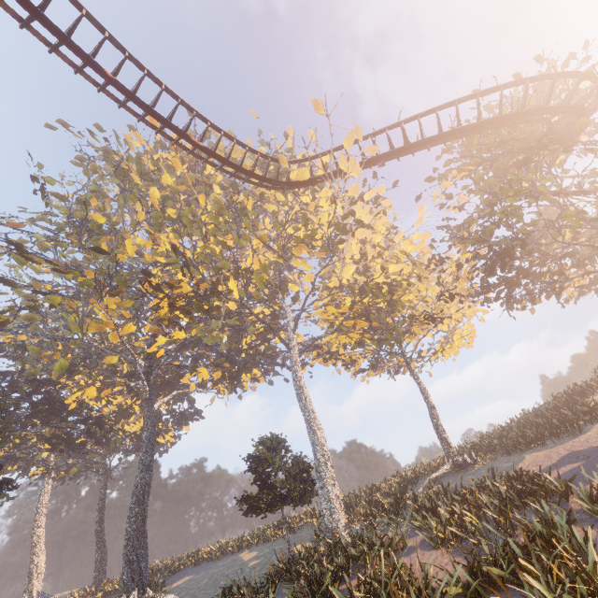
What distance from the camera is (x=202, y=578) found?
19844mm

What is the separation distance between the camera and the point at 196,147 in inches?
648

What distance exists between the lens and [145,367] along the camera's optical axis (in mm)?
25672

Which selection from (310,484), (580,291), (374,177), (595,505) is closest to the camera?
(595,505)

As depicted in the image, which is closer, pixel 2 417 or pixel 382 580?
pixel 382 580

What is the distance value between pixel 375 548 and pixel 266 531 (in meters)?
15.9

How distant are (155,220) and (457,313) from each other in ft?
83.7

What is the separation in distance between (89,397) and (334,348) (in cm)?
2322

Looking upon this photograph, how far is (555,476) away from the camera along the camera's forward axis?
12.7 metres

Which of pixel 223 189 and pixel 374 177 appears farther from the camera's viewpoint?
pixel 223 189

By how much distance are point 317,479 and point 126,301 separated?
16.7m

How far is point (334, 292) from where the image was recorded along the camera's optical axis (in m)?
28.1

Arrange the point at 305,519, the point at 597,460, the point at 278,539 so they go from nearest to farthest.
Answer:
the point at 597,460 → the point at 278,539 → the point at 305,519

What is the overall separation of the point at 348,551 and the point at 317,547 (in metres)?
3.02

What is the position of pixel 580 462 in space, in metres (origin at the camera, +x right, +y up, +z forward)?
(12.15, -7.07, 12.89)

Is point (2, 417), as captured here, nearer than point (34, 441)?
Yes

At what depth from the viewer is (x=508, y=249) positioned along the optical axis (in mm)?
17828

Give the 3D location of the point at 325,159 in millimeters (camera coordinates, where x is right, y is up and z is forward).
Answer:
(2584, 13556, 29016)

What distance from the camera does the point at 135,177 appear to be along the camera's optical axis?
23.8 meters

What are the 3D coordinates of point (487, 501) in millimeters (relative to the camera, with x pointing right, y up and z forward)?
(7241, -7780, 11500)

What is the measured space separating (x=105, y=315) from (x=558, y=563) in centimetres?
2396

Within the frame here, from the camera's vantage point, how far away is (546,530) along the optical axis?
6.93m

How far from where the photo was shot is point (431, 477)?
20.4 meters
